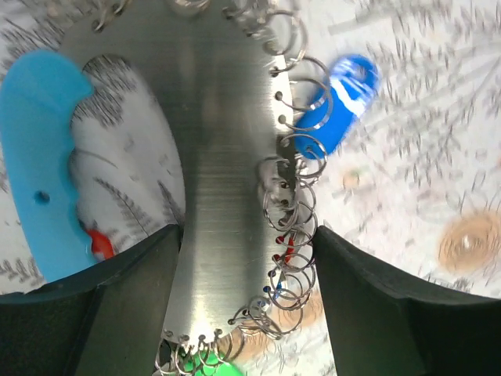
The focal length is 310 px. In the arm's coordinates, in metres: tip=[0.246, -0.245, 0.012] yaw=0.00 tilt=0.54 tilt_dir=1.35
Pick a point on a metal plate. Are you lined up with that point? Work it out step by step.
Metal plate: at (227, 157)
Where the gripper would land: (244, 228)
Error right in the picture ≈ -0.008 m
Error up in the picture ≈ 0.037 m
Picture right, in the arm's axes = (cos(yaw), sin(yaw)) = (cos(0.00), sin(0.00)) = (1.000, 0.000)
Picture up, in the arm's axes = (-sin(yaw), cos(yaw)) = (0.000, 1.000)
Move = error right · picture right + error up · picture up = -0.008 · (1.000, 0.000) + 0.037 · (0.000, 1.000) = (-0.008, 0.037) m
Goal = tip + move = (0.246, -0.245) + (-0.008, 0.037) = (0.238, -0.208) m
Distance to move = √((-0.008)² + 0.037²) = 0.038 m
Lined up (within 0.02 m)? 0.038 ≥ 0.02, so no
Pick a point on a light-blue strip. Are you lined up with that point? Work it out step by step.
Light-blue strip: at (39, 164)
Where the gripper would land: (244, 228)
Error right in the picture ≈ -0.087 m
Error up in the picture ≈ 0.035 m
Picture right, in the arm's axes = (cos(yaw), sin(yaw)) = (cos(0.00), sin(0.00)) = (1.000, 0.000)
Picture up, in the arm's axes = (-sin(yaw), cos(yaw)) = (0.000, 1.000)
Move = error right · picture right + error up · picture up = -0.087 · (1.000, 0.000) + 0.035 · (0.000, 1.000) = (-0.087, 0.035) m
Goal = tip + move = (0.246, -0.245) + (-0.087, 0.035) = (0.159, -0.210) m
Distance to move = √((-0.087)² + 0.035²) = 0.094 m
Lined up (within 0.02 m)? 0.094 ≥ 0.02, so no
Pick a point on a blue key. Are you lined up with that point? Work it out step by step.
Blue key: at (340, 99)
Where the gripper would land: (244, 228)
Error right in the picture ≈ 0.042 m
Error up in the picture ≈ 0.062 m
Picture right, in the arm's axes = (cos(yaw), sin(yaw)) = (cos(0.00), sin(0.00)) = (1.000, 0.000)
Picture up, in the arm's axes = (-sin(yaw), cos(yaw)) = (0.000, 1.000)
Move = error right · picture right + error up · picture up = 0.042 · (1.000, 0.000) + 0.062 · (0.000, 1.000) = (0.042, 0.062) m
Goal = tip + move = (0.246, -0.245) + (0.042, 0.062) = (0.288, -0.183) m
Distance to move = √(0.042² + 0.062²) = 0.075 m
Lined up (within 0.02 m)? 0.075 ≥ 0.02, so no
